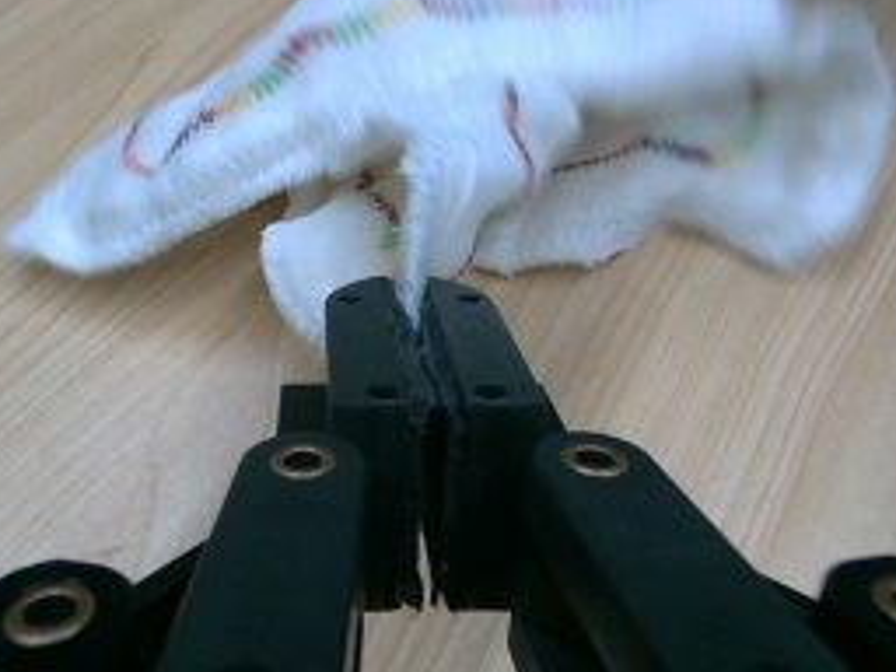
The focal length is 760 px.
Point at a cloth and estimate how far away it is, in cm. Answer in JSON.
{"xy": [502, 106], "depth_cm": 15.9}
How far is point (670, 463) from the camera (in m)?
0.164
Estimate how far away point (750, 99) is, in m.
0.179
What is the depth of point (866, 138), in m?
0.191
